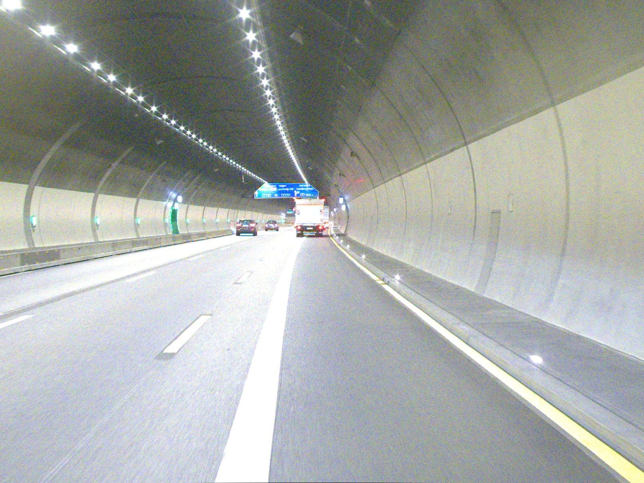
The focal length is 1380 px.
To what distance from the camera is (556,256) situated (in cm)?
2036

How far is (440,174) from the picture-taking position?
127ft

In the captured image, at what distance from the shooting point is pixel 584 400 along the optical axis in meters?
11.3

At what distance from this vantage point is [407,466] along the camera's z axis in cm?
864

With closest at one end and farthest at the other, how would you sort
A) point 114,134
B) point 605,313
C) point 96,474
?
1. point 96,474
2. point 605,313
3. point 114,134

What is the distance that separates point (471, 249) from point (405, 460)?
2254cm

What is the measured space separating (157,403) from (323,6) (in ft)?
79.1

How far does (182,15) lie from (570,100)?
29332mm

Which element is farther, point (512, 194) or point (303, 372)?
point (512, 194)

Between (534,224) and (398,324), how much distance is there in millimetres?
4086

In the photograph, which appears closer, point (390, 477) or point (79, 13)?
point (390, 477)

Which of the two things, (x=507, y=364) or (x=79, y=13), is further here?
(x=79, y=13)

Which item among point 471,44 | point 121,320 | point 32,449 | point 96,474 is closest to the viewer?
point 96,474

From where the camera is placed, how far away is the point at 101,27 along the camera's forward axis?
46.4 meters

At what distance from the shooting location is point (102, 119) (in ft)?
219

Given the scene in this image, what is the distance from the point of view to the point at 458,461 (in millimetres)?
8752

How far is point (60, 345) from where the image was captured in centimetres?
1617

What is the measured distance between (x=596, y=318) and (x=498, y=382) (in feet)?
13.3

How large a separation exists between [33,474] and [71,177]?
64.2m

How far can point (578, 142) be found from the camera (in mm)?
18739

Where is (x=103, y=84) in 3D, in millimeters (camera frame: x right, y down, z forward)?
(-9263, -6626, 58334)

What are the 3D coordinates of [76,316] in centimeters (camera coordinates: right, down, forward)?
(-372, 112, 2083)

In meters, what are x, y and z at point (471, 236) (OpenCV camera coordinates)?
(3.41, -0.11, 31.60)
